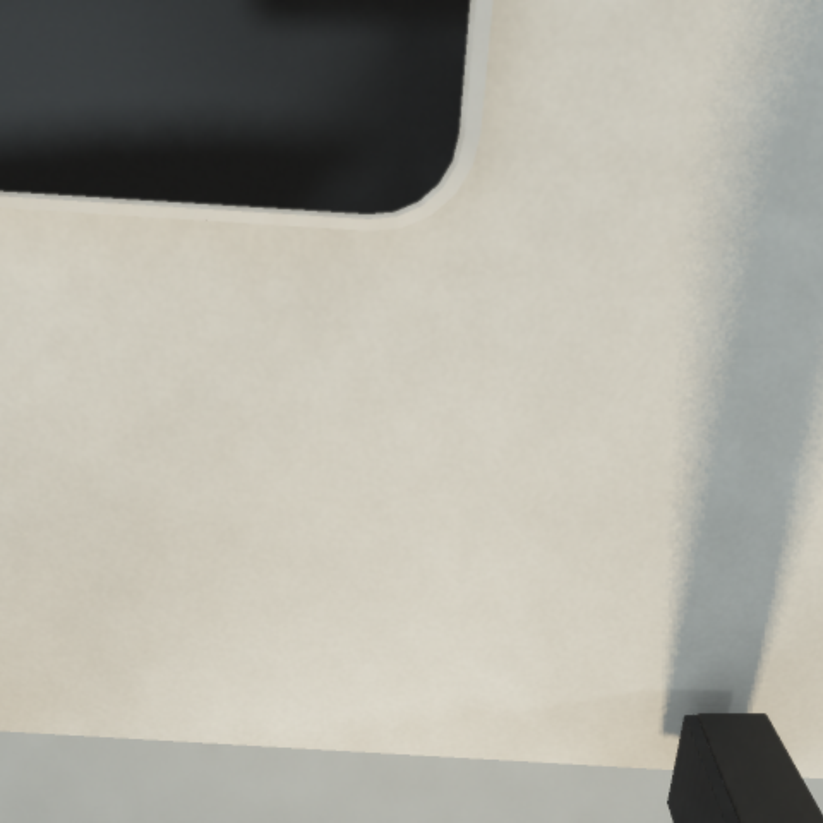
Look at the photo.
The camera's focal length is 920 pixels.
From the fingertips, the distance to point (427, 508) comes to 0.04 metres.
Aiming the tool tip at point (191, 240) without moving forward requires 0.01 metres left and 0.07 metres up.
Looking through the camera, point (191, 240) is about 0.09 metres away.
